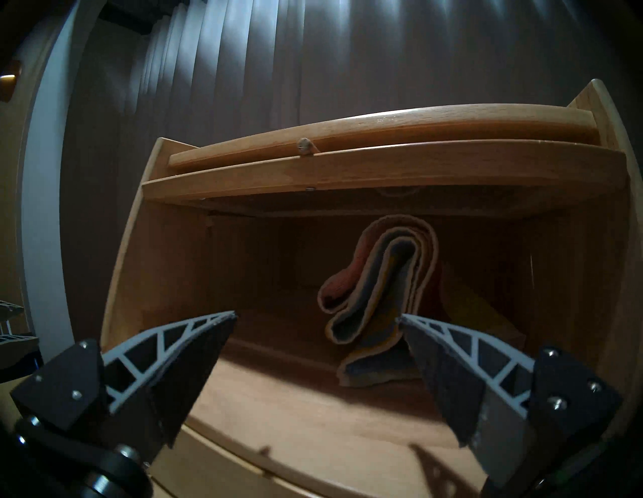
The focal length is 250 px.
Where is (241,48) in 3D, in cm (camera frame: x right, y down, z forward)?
(-43.8, -114.3, 124.4)

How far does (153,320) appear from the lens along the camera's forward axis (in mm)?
246

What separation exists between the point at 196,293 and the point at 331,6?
4.816ft

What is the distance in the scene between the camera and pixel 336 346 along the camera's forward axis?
0.25m

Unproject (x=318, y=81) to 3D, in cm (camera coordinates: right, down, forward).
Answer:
(0.2, -76.7, 106.6)

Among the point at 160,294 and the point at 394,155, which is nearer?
the point at 394,155

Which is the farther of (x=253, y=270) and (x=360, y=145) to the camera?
(x=253, y=270)

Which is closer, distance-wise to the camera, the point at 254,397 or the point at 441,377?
the point at 441,377

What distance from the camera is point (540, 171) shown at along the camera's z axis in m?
0.10

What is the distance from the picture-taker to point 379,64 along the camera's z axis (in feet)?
3.14

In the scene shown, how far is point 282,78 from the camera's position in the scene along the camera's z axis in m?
1.13

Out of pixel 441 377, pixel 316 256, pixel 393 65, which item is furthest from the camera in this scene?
pixel 393 65

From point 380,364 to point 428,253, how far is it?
0.342 feet

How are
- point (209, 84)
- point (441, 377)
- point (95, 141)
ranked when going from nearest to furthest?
point (441, 377), point (209, 84), point (95, 141)

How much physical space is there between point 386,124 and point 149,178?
0.24 metres

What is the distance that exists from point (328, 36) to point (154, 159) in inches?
48.26

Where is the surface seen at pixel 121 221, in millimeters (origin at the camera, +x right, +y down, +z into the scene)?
(-1715, -222, 1932)

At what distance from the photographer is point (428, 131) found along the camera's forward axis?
0.14m

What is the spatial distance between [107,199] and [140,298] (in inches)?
96.81

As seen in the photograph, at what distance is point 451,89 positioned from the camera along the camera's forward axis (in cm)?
84.6

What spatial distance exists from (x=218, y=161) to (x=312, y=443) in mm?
243

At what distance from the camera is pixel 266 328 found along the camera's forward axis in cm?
29.1

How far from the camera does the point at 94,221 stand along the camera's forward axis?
1844 mm
